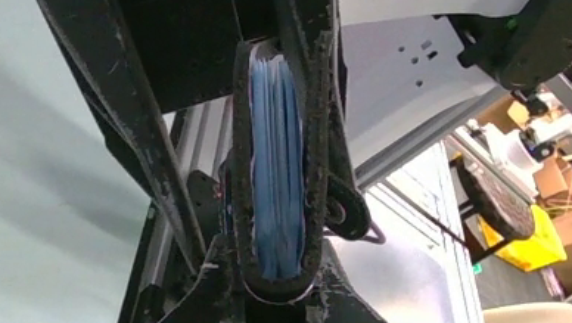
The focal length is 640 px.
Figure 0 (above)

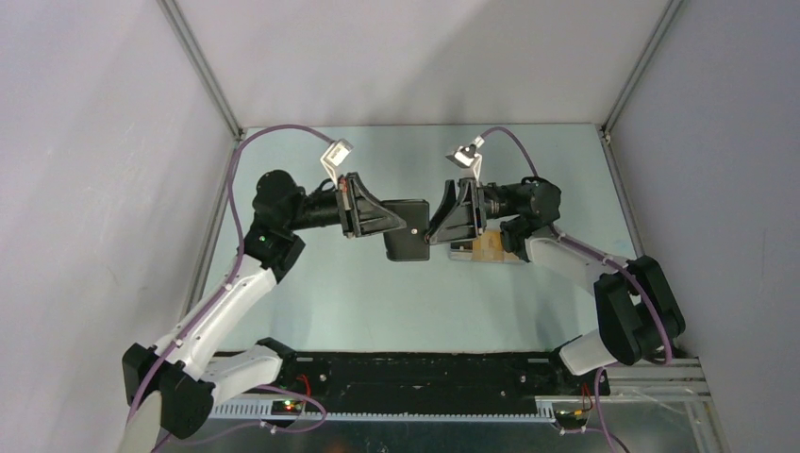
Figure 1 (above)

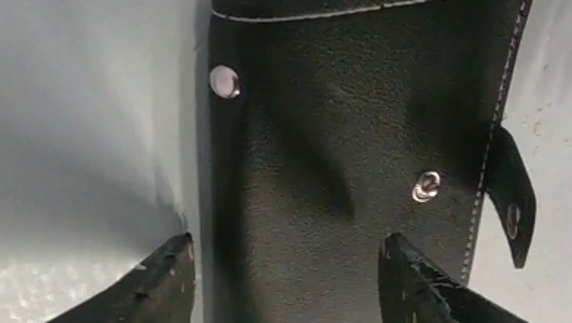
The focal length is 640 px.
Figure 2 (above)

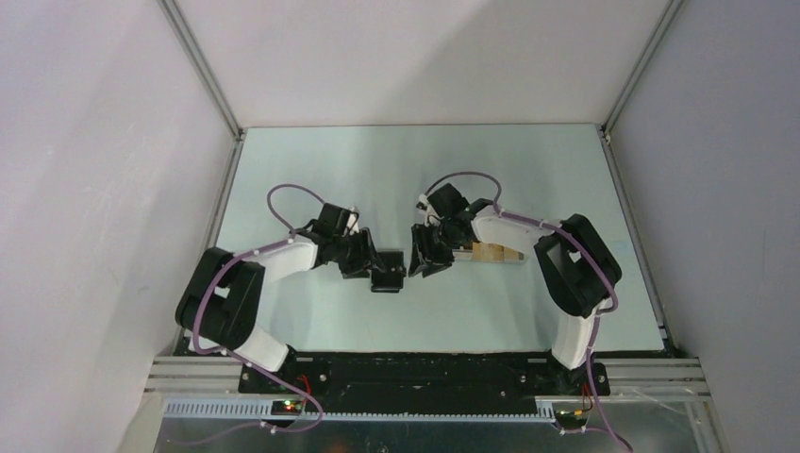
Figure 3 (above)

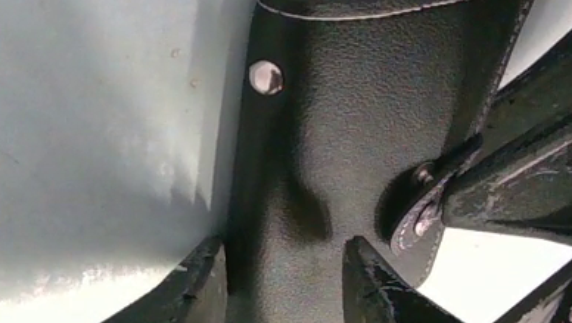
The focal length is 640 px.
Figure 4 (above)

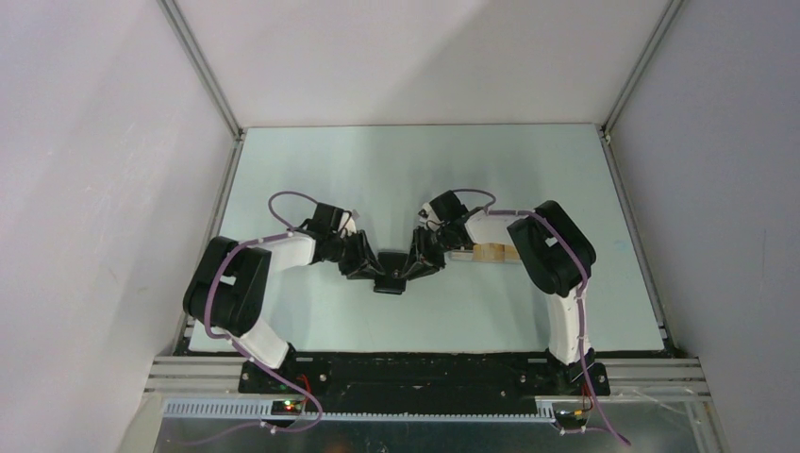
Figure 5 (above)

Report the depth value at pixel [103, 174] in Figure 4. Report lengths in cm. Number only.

12

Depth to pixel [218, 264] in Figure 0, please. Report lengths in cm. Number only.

12

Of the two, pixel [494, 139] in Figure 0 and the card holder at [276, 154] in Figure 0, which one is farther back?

pixel [494, 139] in Figure 0

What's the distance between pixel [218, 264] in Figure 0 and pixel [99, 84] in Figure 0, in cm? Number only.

9

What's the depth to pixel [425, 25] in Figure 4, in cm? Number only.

13

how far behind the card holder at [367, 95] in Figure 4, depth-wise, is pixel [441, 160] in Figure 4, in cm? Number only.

3

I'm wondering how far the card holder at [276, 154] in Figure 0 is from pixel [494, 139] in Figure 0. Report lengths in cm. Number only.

147

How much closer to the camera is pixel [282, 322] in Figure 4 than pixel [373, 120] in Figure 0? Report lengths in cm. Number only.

35

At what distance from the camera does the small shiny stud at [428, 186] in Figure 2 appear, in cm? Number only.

16

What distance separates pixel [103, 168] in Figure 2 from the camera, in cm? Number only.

13

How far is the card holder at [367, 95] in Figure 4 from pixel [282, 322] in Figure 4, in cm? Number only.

6

